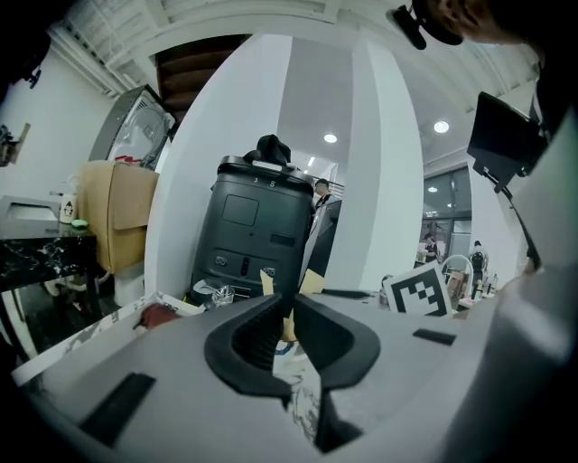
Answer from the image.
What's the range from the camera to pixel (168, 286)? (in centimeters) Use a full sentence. Pixel (168, 286) has a depth from the camera of 55.4 cm.
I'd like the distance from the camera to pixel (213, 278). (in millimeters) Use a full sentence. Measured from the camera, pixel (213, 278) is 583 mm away.
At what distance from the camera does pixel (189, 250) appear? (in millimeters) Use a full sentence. Looking through the camera, pixel (189, 250) is about 713 mm away.
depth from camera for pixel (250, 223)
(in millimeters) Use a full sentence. From the viewpoint of this photo, pixel (250, 223) is 599 mm away.
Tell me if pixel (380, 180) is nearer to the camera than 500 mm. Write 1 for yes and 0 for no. 1
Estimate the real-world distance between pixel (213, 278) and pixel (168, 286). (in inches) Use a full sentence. Measured in 3D, the distance from pixel (213, 278) to pixel (168, 286) is 11.3 in.
